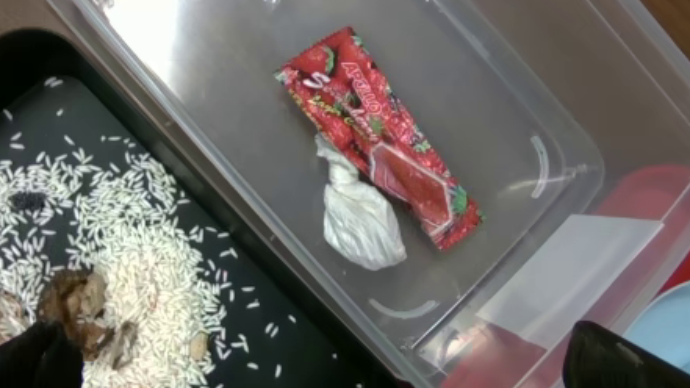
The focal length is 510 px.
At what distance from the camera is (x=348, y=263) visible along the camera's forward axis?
0.287 metres

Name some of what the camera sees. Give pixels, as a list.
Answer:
- clear tub (636, 91)

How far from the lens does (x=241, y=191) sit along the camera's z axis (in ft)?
0.610

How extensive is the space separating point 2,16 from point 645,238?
0.340m

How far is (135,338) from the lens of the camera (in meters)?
0.258

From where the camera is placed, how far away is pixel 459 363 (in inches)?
10.82

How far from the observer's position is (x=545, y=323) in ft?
0.764

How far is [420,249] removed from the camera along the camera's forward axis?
29.8 cm

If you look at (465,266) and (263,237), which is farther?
(465,266)

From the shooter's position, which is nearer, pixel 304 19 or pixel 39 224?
pixel 39 224

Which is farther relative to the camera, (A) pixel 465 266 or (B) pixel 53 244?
(A) pixel 465 266

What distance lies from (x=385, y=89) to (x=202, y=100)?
10.3 cm

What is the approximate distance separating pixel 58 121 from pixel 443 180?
21.0 cm

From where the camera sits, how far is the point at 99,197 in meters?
0.263

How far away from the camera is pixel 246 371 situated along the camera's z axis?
273 mm

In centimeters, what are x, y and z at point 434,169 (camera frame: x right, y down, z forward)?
(4.9, -1.4, 28.2)

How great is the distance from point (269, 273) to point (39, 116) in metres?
0.148

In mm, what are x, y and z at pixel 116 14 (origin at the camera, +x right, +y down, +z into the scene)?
(-128, -100, 273)
